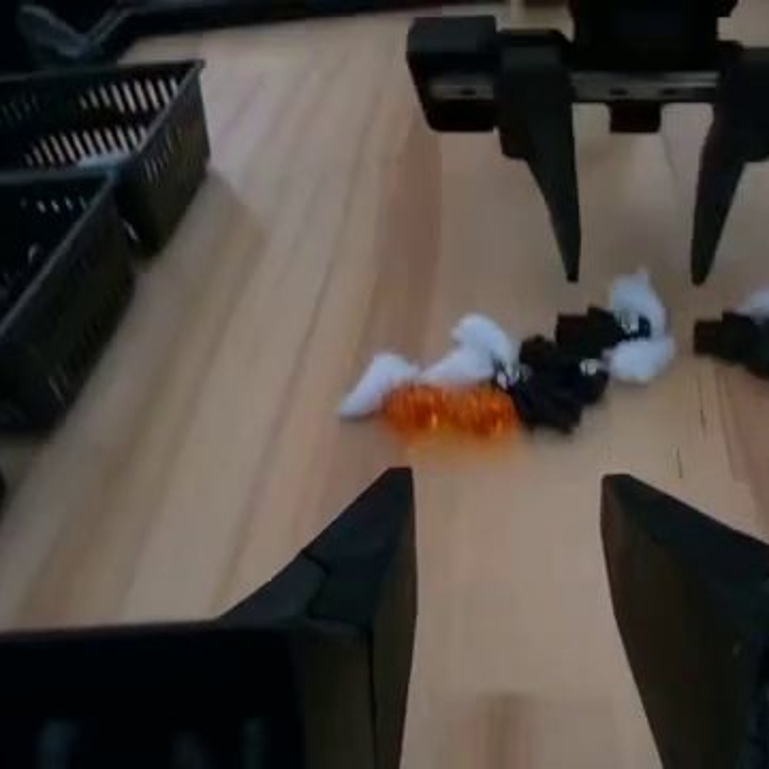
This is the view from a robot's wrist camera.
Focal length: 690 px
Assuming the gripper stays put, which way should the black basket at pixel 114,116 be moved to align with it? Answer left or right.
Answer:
right
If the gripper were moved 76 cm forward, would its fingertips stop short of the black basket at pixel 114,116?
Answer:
No.
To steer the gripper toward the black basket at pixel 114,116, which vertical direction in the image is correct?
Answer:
up
